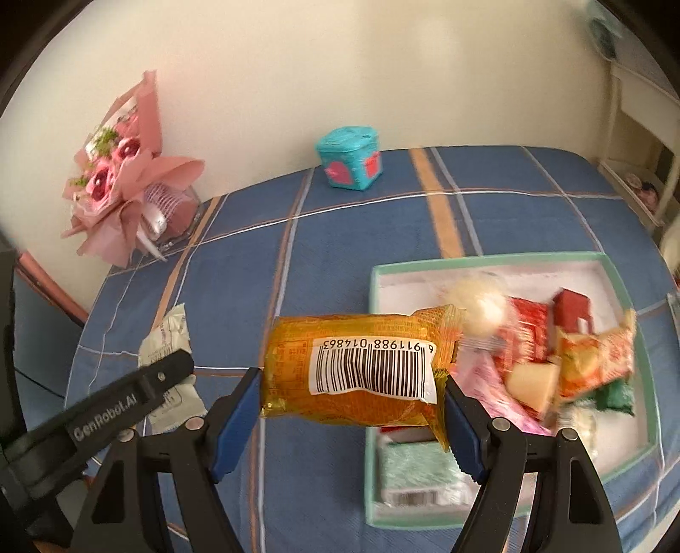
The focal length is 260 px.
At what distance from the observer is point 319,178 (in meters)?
0.429

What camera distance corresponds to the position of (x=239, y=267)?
34.6 cm

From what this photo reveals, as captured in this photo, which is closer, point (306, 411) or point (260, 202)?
point (306, 411)

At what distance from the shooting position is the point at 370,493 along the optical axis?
5.87 inches

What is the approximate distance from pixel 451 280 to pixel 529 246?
4.74 inches

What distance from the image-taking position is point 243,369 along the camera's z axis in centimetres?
26.0

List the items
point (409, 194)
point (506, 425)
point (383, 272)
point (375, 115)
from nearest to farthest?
1. point (506, 425)
2. point (383, 272)
3. point (409, 194)
4. point (375, 115)

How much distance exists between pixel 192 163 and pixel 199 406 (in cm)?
35.2

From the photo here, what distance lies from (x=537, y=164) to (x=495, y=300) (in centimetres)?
36.9

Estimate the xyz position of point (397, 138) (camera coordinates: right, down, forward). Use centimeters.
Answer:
(9.7, -29.7, 41.2)

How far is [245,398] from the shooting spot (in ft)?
0.278

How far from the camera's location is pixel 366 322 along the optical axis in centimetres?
10.7

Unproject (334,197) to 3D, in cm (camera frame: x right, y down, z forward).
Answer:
(-1.6, -15.7, 38.1)

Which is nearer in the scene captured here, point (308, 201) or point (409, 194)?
point (409, 194)

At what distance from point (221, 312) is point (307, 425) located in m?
0.186

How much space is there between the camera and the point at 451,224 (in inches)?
11.62

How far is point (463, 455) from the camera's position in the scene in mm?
69

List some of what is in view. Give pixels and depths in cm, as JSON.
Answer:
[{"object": "orange packet", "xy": [361, 365], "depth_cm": 9.5}]
